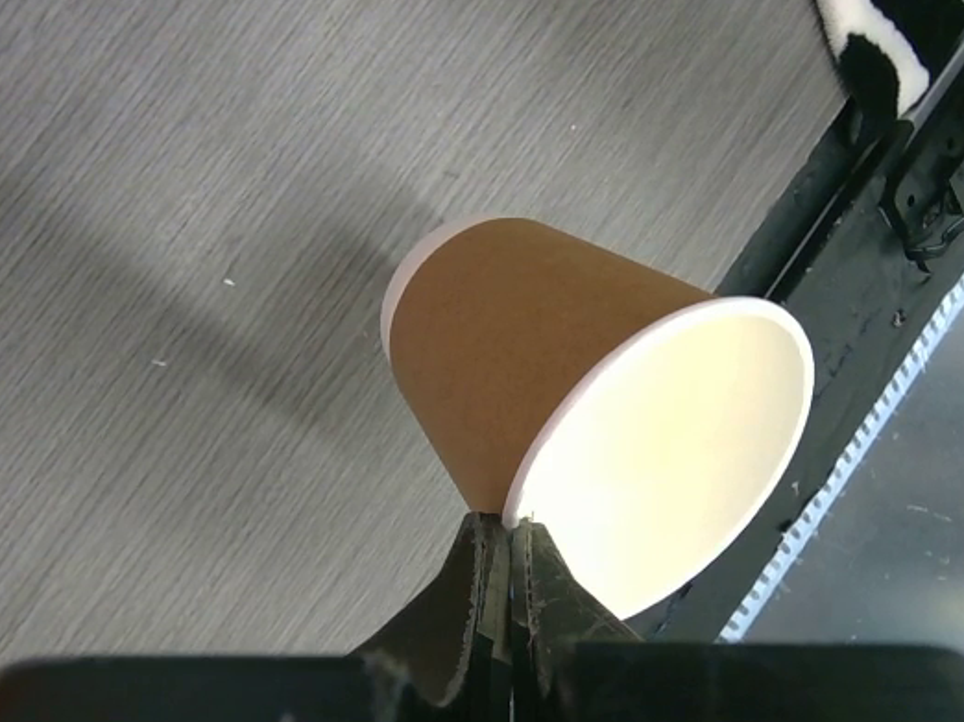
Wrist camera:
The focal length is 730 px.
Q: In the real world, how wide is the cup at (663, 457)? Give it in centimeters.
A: I'd put it at 6.1 centimeters.
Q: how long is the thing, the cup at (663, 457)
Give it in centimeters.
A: Roughly 11.3 centimeters at its longest.
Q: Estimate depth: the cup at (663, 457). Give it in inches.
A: Somewhere near 7.5 inches.
